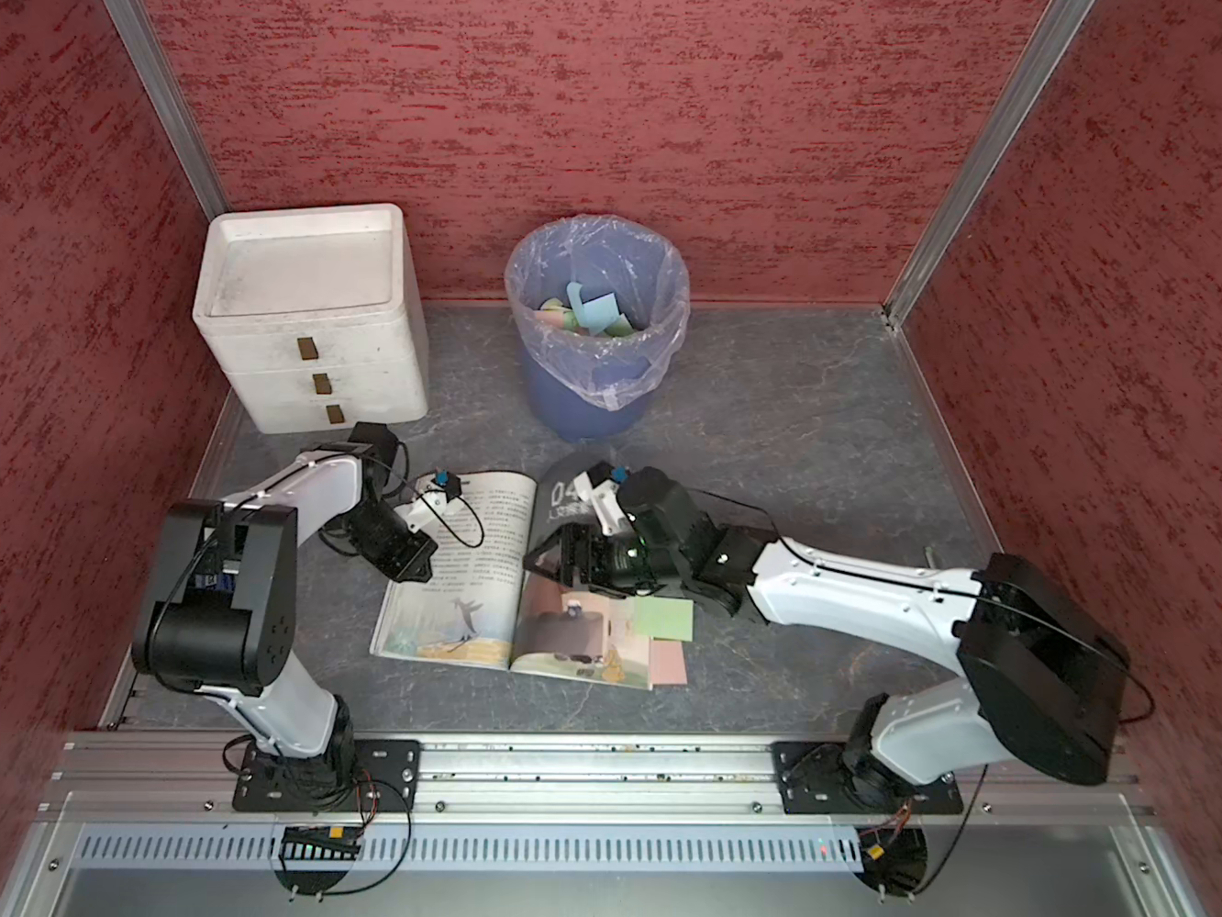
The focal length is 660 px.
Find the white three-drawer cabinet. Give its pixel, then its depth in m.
(316, 314), 0.876 m
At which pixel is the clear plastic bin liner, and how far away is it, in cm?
(631, 267), 99.2 cm
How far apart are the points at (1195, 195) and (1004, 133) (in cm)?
32.2
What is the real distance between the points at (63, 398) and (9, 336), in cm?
10.2
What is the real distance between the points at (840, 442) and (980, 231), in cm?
39.8
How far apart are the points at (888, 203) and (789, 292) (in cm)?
23.1
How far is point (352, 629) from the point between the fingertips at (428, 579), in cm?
11.2
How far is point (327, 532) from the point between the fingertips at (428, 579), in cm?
19.9
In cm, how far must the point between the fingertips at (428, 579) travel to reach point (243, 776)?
29.2
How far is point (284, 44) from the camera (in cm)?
89.8
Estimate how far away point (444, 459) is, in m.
1.029
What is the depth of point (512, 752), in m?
0.778
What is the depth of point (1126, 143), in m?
0.782
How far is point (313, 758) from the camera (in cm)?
63.4
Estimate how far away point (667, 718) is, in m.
0.799
